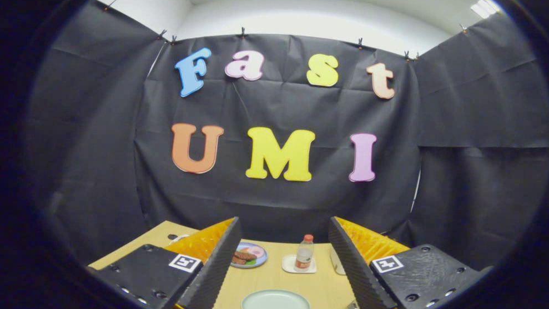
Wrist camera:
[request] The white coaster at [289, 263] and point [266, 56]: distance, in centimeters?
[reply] 124.6 cm
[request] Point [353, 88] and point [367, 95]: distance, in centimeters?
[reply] 9.8 cm
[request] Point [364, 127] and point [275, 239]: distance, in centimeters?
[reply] 88.4 cm
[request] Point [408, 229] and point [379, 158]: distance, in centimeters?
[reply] 60.9 cm
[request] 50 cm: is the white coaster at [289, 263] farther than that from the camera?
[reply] yes
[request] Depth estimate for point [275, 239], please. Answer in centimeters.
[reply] 91.0 cm
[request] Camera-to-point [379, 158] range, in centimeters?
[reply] 89.0 cm
